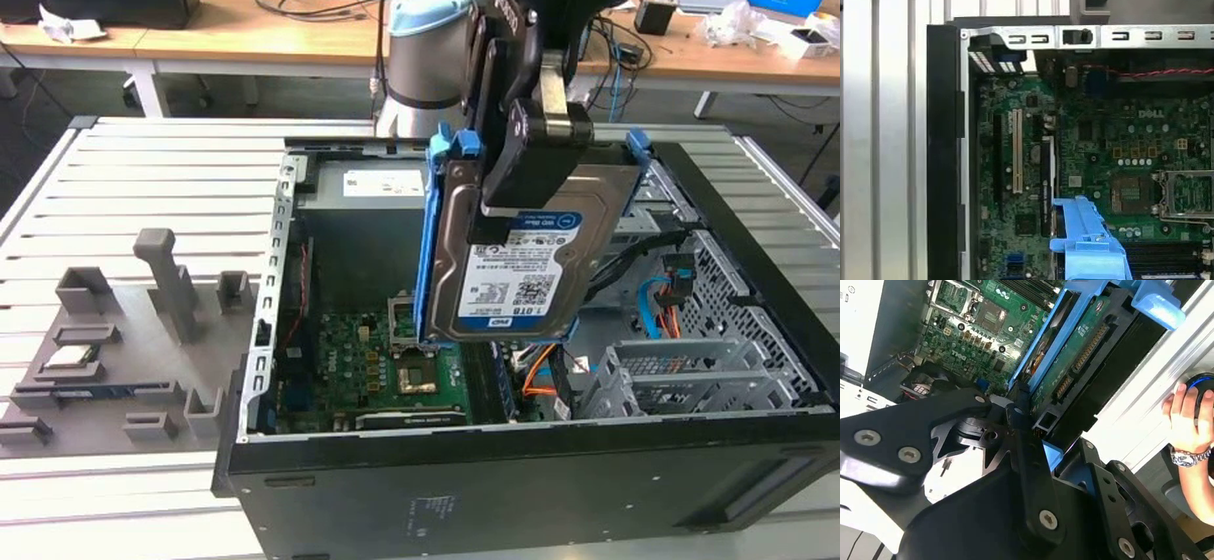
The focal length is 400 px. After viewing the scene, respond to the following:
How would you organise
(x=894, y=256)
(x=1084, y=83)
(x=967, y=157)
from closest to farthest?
(x=967, y=157), (x=1084, y=83), (x=894, y=256)

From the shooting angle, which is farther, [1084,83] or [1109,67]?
[1084,83]

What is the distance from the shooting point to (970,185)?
11.33 inches

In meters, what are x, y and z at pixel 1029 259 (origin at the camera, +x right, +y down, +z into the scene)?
(0.003, 0.124, 0.415)

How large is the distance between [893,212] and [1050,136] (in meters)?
0.206

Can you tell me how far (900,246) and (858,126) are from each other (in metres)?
0.139

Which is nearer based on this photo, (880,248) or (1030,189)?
(1030,189)

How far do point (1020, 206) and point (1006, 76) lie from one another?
13.7 cm

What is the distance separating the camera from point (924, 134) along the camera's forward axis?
44.7 centimetres

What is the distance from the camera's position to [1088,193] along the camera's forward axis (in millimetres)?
414

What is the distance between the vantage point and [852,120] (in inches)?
17.82

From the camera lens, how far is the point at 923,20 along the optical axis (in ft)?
1.483

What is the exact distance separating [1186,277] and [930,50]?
0.325 m

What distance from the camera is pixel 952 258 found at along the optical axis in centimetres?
26.4

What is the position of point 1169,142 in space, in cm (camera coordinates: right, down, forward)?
(14.9, 0.3, 40.8)

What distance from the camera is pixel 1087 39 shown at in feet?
0.862

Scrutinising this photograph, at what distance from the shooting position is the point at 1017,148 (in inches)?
16.04

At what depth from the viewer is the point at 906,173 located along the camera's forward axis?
0.446 meters

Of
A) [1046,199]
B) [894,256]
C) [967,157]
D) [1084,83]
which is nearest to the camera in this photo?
[967,157]

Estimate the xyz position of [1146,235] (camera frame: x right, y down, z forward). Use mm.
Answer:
(124, 99, 408)

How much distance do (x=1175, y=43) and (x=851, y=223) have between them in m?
0.379

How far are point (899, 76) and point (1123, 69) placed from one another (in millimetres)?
271

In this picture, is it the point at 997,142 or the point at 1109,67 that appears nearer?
the point at 1109,67
